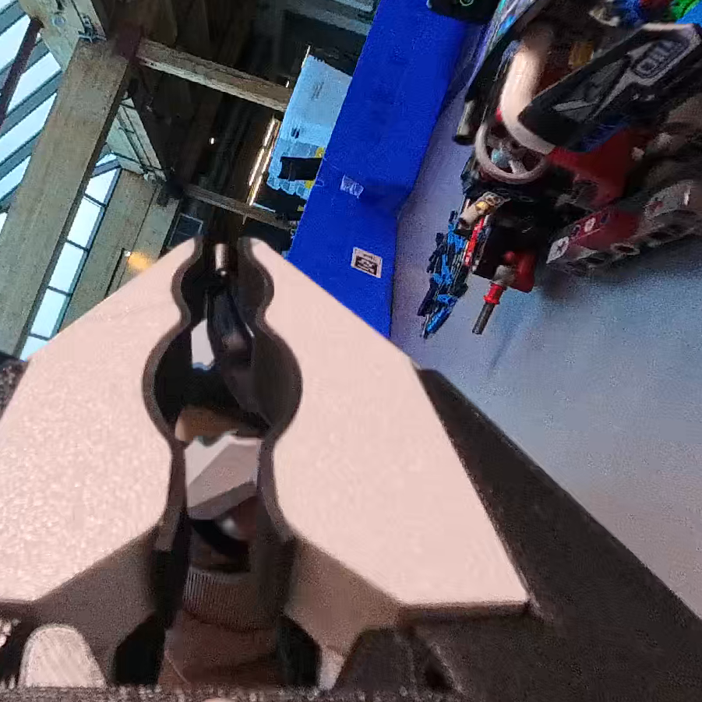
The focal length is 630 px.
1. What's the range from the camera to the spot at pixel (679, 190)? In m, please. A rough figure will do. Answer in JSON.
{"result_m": 0.17}
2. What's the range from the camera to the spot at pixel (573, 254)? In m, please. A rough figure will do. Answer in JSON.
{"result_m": 0.23}
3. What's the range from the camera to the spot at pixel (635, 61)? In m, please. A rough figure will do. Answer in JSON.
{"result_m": 0.12}
